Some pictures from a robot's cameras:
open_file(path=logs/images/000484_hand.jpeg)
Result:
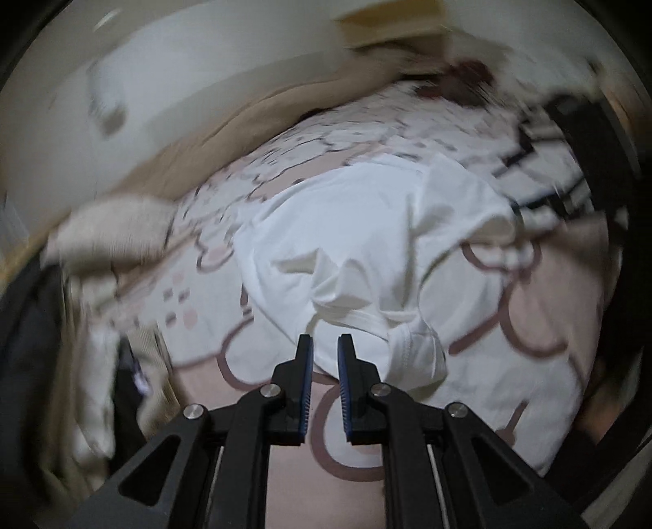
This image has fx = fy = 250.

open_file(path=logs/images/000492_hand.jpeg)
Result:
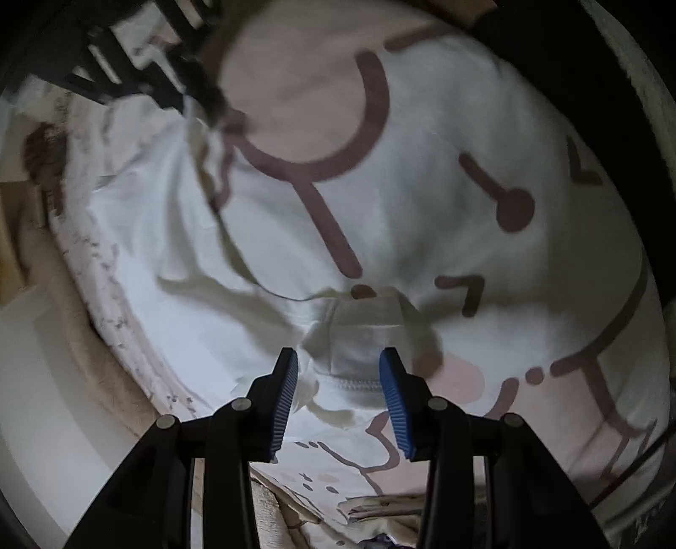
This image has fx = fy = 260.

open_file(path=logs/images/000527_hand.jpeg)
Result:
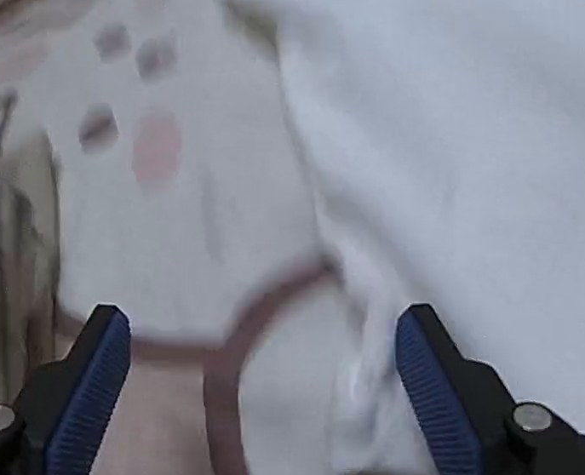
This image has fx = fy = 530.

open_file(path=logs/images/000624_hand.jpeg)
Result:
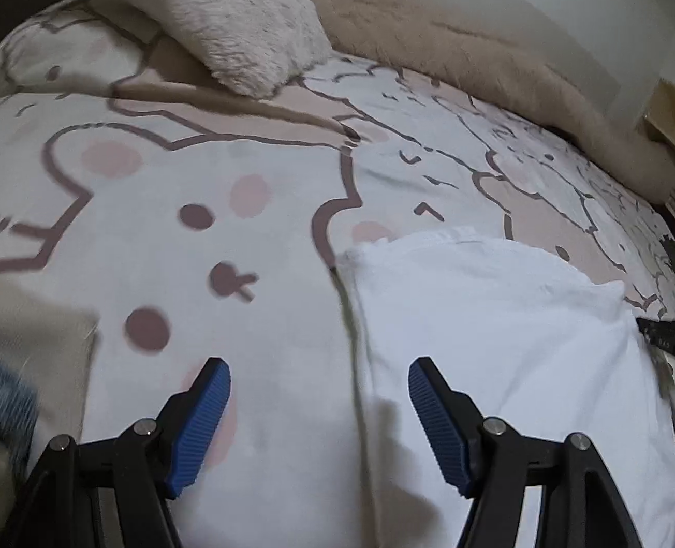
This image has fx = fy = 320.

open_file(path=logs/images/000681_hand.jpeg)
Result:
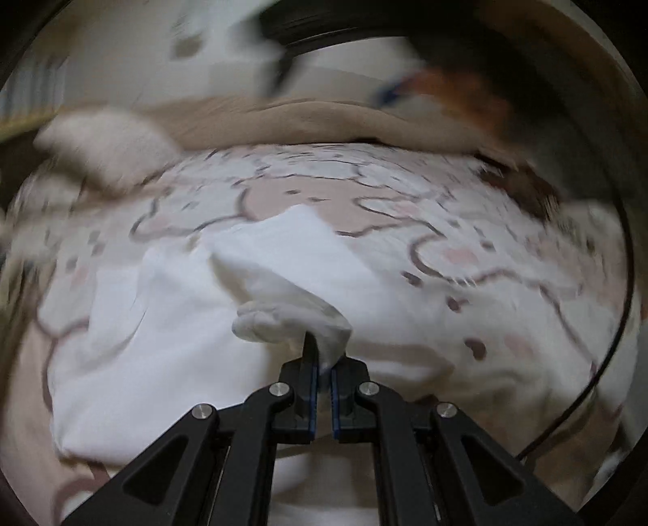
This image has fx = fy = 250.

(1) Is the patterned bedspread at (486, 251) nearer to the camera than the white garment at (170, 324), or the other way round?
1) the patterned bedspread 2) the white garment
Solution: 2
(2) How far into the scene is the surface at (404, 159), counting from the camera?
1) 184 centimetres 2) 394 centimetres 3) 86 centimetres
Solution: 3
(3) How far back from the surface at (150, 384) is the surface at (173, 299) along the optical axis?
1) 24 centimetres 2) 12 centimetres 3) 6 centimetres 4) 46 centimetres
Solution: 3
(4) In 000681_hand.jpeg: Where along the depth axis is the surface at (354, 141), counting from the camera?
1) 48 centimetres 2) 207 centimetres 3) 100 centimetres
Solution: 3
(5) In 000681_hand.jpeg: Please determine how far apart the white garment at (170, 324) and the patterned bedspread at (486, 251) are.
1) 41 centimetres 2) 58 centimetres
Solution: 1
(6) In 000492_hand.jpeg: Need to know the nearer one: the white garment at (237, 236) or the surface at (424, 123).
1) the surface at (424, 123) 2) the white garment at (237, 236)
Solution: 1
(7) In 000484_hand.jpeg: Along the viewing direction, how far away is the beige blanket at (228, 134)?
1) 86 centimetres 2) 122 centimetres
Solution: 1
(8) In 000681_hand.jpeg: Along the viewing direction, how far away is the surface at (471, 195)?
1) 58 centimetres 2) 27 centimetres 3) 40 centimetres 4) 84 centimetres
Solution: 1
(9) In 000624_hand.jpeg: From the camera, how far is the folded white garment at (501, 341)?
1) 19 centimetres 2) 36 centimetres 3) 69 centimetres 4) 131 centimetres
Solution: 1
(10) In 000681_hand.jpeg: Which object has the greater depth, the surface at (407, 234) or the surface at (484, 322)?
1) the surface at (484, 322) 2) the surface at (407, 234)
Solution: 2
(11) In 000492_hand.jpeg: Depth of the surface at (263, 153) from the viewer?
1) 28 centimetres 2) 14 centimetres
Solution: 2
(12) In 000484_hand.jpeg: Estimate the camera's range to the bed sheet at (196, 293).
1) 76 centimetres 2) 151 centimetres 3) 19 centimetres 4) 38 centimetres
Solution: 4
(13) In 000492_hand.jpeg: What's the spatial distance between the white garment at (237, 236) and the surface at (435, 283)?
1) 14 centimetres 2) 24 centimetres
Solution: 1
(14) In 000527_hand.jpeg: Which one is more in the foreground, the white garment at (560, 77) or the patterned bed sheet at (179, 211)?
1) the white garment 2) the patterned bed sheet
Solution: 1
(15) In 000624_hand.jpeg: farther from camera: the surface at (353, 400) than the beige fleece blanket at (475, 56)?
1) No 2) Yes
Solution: 1
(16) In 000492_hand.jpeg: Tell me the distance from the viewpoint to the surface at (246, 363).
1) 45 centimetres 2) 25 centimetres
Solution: 2
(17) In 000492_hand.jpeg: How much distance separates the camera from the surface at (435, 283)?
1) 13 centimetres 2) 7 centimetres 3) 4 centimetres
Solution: 1
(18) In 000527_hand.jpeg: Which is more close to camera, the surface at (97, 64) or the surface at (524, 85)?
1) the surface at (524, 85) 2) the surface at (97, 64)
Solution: 1
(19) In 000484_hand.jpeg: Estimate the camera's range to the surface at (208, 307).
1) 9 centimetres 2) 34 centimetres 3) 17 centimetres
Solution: 2
